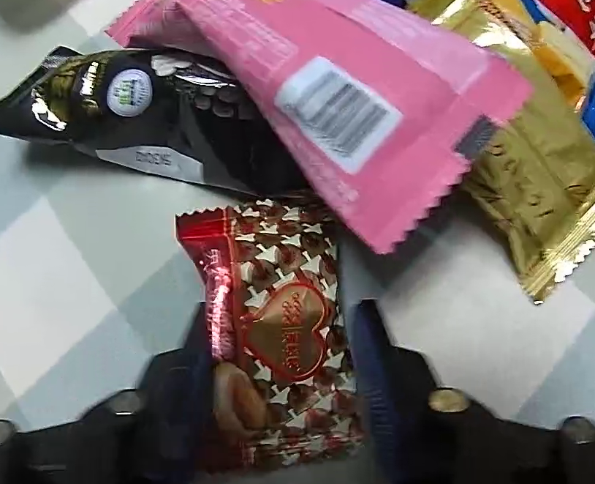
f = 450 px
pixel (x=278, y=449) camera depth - 10.3 centimeters
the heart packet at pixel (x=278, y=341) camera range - 10.7 centimeters
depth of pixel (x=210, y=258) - 11.0 centimeters
